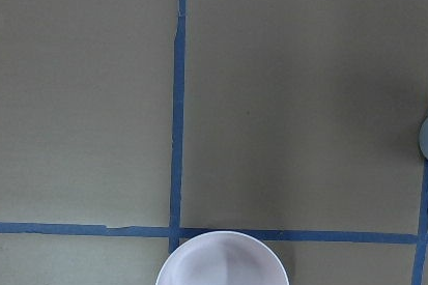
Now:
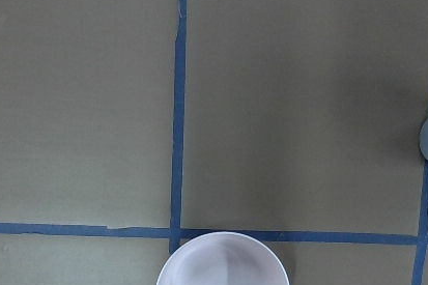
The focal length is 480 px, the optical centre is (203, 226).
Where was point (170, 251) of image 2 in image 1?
[169, 250]
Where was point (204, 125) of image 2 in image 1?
[203, 124]
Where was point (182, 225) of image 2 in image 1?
[182, 224]
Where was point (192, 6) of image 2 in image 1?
[191, 5]
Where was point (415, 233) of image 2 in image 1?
[414, 232]
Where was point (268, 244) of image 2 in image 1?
[268, 243]
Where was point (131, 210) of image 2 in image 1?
[130, 210]
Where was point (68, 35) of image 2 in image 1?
[67, 34]
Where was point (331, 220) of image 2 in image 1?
[330, 219]
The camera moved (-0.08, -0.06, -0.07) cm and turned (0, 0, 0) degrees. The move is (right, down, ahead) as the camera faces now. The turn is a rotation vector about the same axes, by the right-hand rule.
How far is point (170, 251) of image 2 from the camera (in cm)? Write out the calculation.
Same point in image 1: (169, 250)
Lens distortion: small
Corrected for the turn = (169, 250) rotated by (0, 0, 0) degrees = (169, 250)
Disparity in x = 169 − 170 = -1 px, too small to triangulate
Depth by eye ≈ 45.8 cm
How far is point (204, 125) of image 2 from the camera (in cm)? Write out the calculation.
Same point in image 1: (203, 124)
Lens distortion: small
Corrected for the turn = (203, 124) rotated by (0, 0, 0) degrees = (203, 124)
Disparity in x = 203 − 204 = -1 px, too small to triangulate
Depth by eye ≈ 44.6 cm
